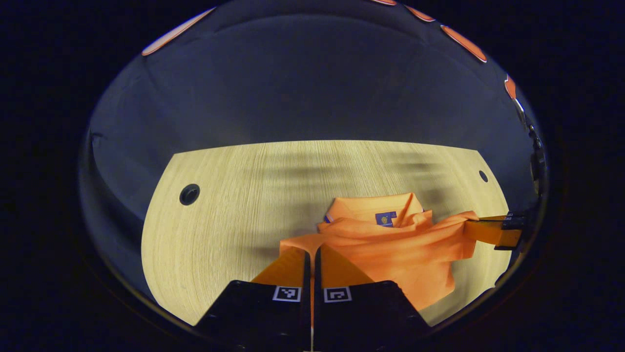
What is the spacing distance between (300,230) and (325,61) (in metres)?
0.33

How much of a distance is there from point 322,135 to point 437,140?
0.38 m

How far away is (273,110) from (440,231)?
1.399 ft

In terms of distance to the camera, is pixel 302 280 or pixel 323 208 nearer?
pixel 302 280

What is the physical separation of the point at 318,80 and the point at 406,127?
262 mm

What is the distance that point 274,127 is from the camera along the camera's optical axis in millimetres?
331

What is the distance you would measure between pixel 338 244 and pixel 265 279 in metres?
0.14

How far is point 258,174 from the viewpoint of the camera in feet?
1.03

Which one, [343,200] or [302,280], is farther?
[343,200]

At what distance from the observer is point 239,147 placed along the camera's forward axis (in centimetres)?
36.5

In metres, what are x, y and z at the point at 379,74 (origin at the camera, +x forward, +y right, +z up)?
(0.213, 0.129, 0.230)

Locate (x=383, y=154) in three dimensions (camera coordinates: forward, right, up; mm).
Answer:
(355, 176, 72)

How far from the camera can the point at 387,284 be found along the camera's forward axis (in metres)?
0.06

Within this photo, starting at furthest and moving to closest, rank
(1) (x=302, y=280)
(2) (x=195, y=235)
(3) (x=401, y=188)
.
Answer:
(3) (x=401, y=188) > (2) (x=195, y=235) > (1) (x=302, y=280)

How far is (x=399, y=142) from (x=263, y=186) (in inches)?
14.87

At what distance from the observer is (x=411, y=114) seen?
0.30 metres

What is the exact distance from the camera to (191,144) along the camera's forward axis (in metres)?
0.34

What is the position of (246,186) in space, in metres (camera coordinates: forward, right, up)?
(0.296, -0.133, -0.015)

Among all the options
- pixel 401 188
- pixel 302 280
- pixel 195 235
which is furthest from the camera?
pixel 401 188

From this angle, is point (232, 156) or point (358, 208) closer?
point (358, 208)

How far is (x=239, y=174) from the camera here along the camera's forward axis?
12.40 inches

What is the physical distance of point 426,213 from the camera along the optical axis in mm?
244

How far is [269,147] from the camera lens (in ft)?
1.19
